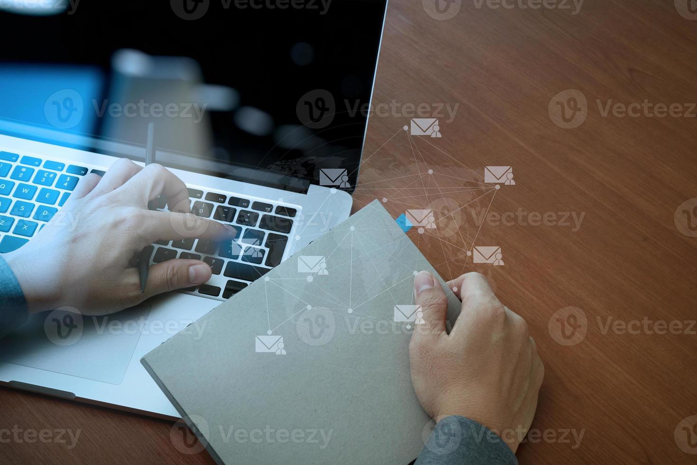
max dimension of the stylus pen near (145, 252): 13.0 cm
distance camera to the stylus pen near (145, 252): 49.2 cm
